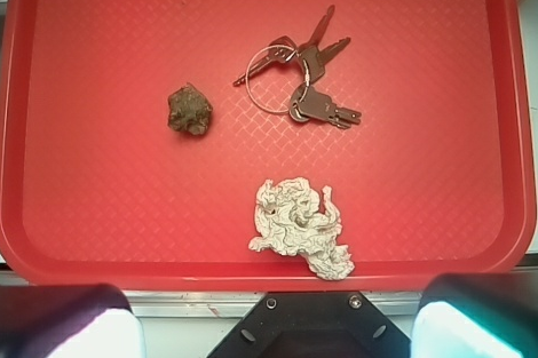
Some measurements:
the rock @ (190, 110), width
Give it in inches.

1.2 inches

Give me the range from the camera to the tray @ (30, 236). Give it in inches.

11.4 inches

